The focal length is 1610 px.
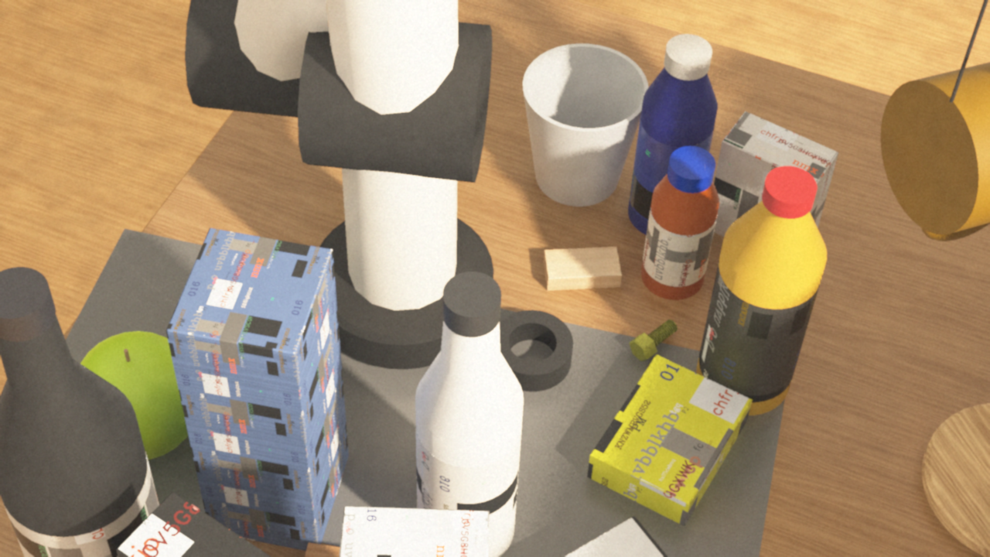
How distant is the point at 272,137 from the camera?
1.206 m

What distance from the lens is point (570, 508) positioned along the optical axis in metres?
1.008

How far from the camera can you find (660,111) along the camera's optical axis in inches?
41.94

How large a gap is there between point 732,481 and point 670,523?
0.171 feet

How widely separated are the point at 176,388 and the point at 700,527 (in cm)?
33.5

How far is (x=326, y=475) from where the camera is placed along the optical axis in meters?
0.963

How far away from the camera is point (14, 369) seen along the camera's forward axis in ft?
2.444

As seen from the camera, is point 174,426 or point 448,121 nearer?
point 448,121

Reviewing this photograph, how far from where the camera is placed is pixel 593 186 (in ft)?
3.774

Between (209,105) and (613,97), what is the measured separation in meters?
0.299

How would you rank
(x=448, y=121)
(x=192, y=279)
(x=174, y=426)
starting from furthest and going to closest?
(x=174, y=426), (x=448, y=121), (x=192, y=279)

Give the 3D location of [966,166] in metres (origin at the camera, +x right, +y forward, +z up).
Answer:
(0.247, 0.842, 0.059)

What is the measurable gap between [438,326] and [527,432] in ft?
0.295

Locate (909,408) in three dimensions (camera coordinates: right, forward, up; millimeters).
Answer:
(274, 1064, -86)

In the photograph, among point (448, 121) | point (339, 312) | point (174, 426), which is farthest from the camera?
point (339, 312)

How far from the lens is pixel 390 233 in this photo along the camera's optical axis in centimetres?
100.0

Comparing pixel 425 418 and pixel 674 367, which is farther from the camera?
pixel 674 367

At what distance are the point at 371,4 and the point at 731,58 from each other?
509 mm

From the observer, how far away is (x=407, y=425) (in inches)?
41.12

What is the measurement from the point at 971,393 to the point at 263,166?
1.730 ft

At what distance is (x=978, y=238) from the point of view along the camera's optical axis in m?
1.161

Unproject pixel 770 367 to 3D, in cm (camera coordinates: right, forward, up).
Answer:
(17.4, 101.6, -5.6)

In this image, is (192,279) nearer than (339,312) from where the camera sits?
Yes
